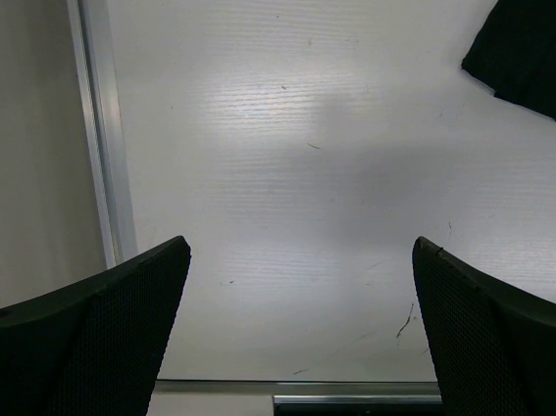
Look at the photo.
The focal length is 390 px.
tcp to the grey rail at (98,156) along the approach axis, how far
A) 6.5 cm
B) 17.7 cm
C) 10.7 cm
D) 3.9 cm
B
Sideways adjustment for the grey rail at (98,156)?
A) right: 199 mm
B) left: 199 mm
B
